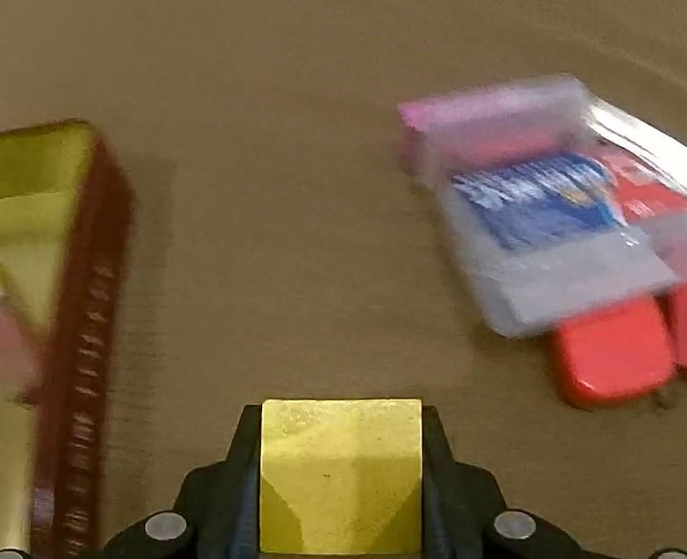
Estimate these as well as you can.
Estimate the distance from the camera to point [156, 209]. Measure in millimetres. Number only. Answer: 238
Depth estimate for point [238, 34], please. Measure in millimetres. Number only. Answer: 299
Less than 220 mm from the camera: is that where point [44, 45] is? Write 1 for yes and 0 for no. Answer: 0
point [142, 42] or point [153, 373] nearer to camera Answer: point [153, 373]
How much extra depth does point [134, 217] have over point [659, 452] in millimetres? Number only. Answer: 62
what is distance between point [44, 45] and point [659, 452]
Measure in millimetres. Number only. Answer: 441
